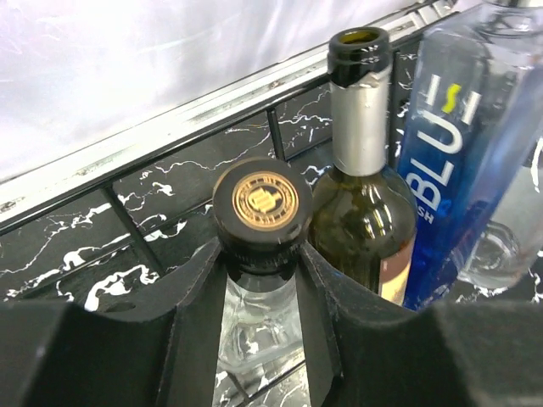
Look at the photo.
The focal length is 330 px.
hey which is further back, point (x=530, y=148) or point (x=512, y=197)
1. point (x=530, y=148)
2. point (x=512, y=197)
2
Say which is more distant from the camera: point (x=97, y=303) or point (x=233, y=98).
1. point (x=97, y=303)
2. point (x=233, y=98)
2
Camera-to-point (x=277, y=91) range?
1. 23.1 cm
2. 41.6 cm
2
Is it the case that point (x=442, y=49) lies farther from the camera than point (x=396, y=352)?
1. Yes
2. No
1
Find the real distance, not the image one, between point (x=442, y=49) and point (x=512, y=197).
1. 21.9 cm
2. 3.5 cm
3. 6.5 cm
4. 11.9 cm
1
